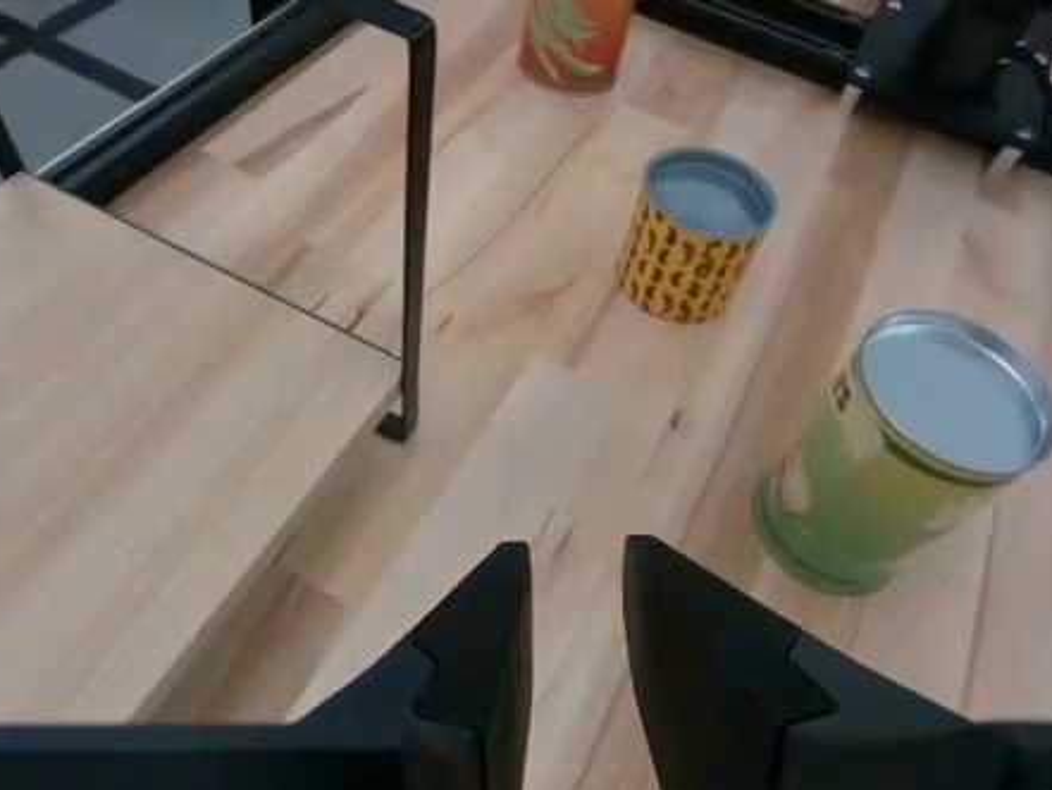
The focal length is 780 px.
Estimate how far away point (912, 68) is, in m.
0.508
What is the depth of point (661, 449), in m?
0.349
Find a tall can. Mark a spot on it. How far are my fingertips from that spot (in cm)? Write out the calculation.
Where the fingertips would meet: at (574, 573), depth ≈ 11.0 cm
Tall can: at (933, 421), depth ≈ 24.8 cm
Forward = object depth - fingertip depth = 24.8 - 11.0 = 13.8 cm
Right of the fingertips ≈ 12.9 cm
Down from the fingertips ≈ -2.4 cm
Distance = sqrt(forward^2 + right^2 + down^2) = sqrt(13.8^2 + 12.9^2 + (-2.4)^2) = 19.0 cm
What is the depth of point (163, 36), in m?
1.906
